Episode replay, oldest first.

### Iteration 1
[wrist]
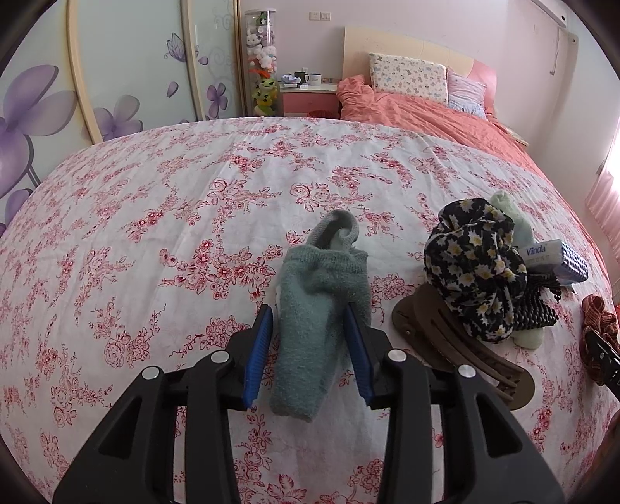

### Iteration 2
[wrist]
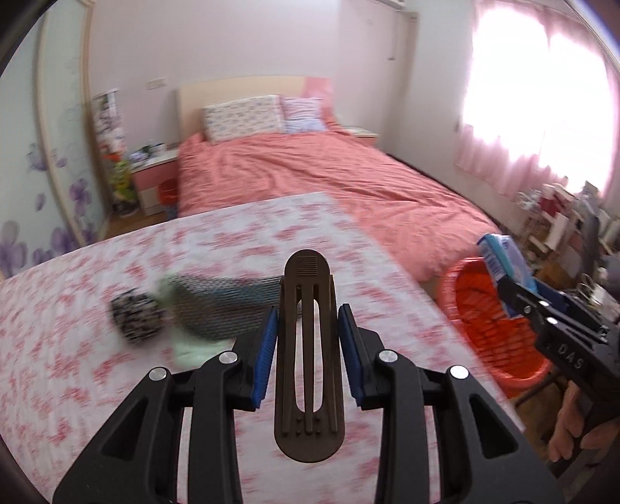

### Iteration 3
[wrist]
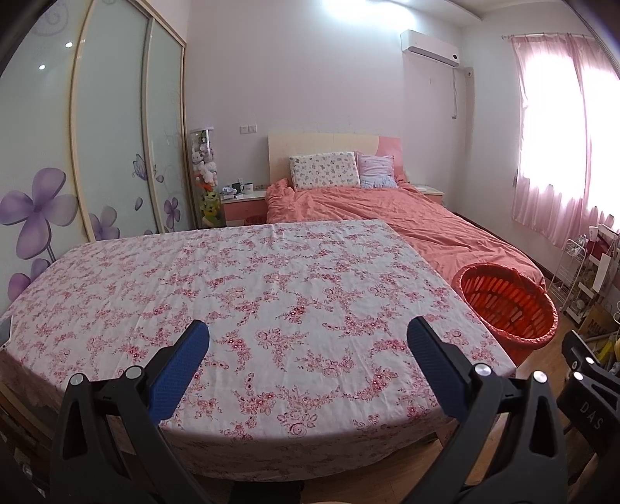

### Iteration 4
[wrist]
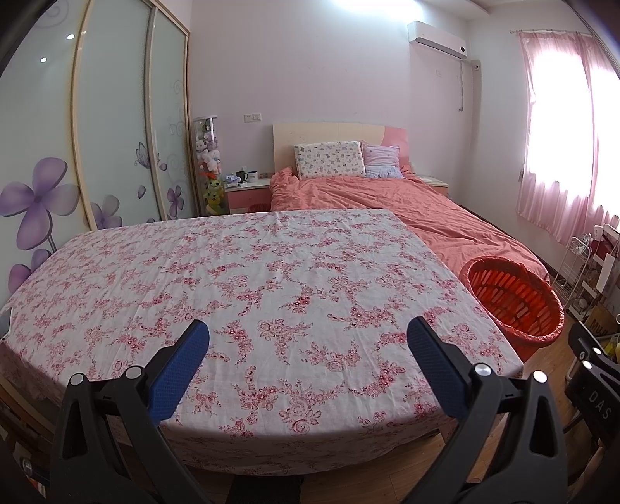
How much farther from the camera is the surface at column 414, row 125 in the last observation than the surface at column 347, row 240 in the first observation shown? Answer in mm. 2225 mm.
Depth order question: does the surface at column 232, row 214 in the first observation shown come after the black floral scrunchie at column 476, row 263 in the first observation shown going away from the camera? Yep.
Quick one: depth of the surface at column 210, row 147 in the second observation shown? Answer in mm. 1595 mm.
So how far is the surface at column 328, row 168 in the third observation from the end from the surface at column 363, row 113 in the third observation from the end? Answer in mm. 1756 mm.
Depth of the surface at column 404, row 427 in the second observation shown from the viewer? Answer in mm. 45 mm.
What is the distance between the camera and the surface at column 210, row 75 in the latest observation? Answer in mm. 1845 mm.
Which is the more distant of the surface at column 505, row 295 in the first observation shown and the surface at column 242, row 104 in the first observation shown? The surface at column 242, row 104 in the first observation shown.
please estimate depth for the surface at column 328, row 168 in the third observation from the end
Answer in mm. 1375 mm.
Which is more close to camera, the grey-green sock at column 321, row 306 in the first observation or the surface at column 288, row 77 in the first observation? The grey-green sock at column 321, row 306 in the first observation.
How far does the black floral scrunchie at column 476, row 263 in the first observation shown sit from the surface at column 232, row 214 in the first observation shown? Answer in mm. 172 mm.
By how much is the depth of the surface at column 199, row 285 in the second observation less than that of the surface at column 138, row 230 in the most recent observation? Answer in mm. 355 mm.
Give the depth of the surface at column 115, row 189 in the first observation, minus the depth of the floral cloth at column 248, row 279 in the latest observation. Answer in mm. -177 mm.
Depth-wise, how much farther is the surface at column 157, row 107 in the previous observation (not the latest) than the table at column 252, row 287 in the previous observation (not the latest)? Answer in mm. 999 mm.
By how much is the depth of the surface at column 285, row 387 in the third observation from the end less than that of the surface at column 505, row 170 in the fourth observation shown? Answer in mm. 1929 mm.
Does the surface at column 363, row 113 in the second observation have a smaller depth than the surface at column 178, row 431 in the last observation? Nope.
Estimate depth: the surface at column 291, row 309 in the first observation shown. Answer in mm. 114 mm.
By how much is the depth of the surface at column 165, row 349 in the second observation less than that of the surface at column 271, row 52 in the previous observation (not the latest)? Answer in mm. 1646 mm.
